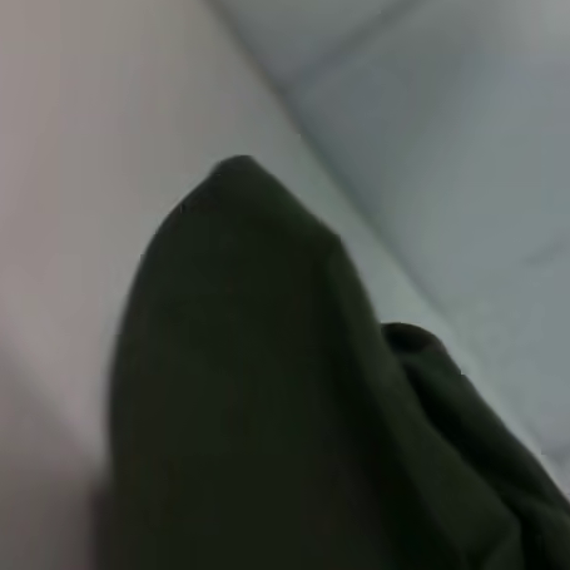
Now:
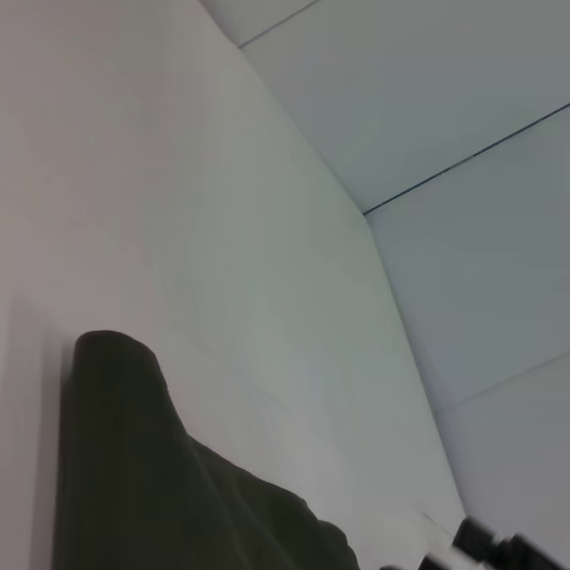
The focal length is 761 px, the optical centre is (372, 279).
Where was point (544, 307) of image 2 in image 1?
out of view
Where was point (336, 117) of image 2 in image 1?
[543, 379]
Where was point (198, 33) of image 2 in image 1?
[424, 316]
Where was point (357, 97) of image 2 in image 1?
[564, 360]
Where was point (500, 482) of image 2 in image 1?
out of view
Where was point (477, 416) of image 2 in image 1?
out of view
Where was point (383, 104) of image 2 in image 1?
out of view
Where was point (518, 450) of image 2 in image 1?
out of view
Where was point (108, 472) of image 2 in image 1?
out of view
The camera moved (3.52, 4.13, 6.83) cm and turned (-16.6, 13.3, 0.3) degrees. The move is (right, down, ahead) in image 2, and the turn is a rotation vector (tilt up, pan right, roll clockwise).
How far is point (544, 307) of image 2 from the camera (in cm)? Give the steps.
Match in image 1: out of view, so can't triangulate
Estimated depth: about 101.4 cm
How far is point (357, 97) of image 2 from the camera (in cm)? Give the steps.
Match in image 1: (564, 360)
Lens distortion: small
With the camera's turn undone = (564, 360) rotated by (16.6, -13.3, -0.3) degrees = (383, 137)
Parallax in y = 137 - 97 = 40 px
Pixels from centre = 137 - 279 = -142 px
Depth = (focal length * move down - pixels from centre * move ahead) / parallax = (761 * 4.13 - (-142) * 6.83) / 40 = (3142.93 - (-969.86)) / 40 = 4112.79 / 40 = 102.8 cm
